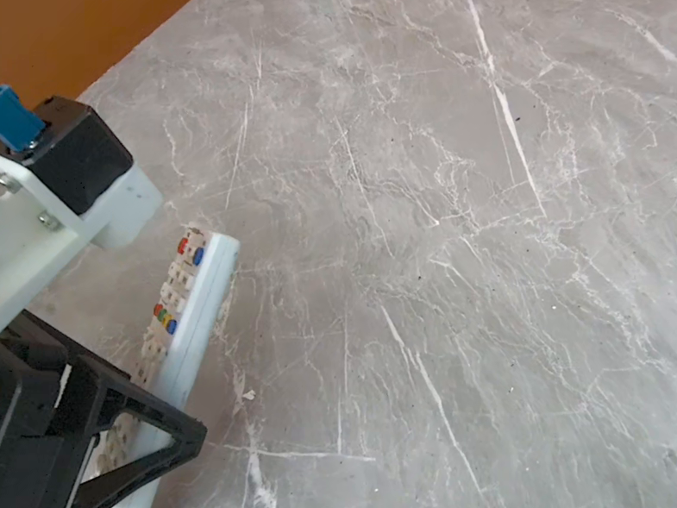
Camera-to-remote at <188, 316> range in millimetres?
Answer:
Roughly 280 mm.
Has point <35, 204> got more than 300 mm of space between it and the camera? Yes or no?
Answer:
No.
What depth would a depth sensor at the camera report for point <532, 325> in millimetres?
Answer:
Roughly 307 mm.
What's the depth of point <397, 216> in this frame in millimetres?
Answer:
Roughly 394 mm.
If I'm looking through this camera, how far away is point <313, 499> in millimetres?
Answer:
Roughly 297 mm.
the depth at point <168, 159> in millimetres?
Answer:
Roughly 529 mm.
